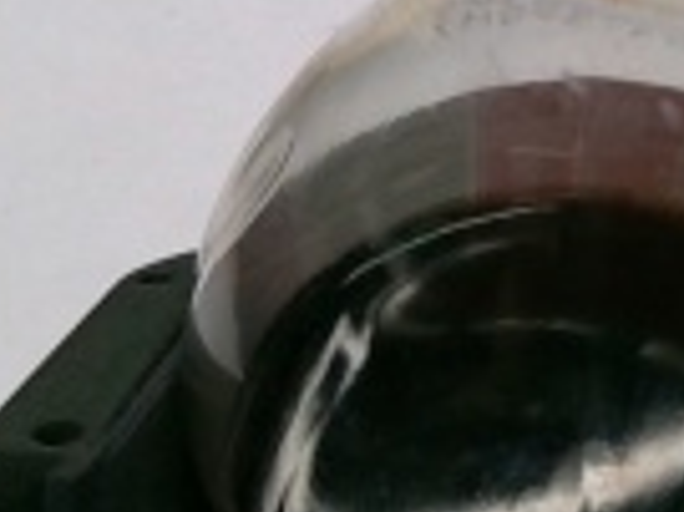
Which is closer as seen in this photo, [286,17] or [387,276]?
[387,276]

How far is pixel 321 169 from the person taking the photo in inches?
3.13

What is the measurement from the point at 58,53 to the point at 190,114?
0.039 metres

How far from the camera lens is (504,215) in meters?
0.072

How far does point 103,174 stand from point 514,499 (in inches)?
7.76

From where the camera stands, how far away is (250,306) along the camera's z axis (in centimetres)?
8.2

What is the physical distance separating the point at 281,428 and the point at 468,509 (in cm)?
1.5

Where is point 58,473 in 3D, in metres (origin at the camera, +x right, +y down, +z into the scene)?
(-0.018, 0.015, 0.076)

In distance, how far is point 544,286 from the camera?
0.233 feet

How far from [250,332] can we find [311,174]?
0.012m

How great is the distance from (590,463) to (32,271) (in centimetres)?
18.7

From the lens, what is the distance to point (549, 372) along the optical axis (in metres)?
0.070

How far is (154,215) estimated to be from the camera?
0.806 feet

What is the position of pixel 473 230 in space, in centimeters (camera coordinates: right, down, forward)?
(0.9, -0.2, 7.3)

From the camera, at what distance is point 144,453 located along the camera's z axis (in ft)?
0.275

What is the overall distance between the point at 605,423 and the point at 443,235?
0.016 meters

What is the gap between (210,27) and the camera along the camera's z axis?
28.3 centimetres

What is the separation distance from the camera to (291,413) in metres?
0.078

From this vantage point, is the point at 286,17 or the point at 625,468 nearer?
the point at 625,468

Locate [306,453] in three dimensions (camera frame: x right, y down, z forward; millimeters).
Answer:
(-2, 14, 77)
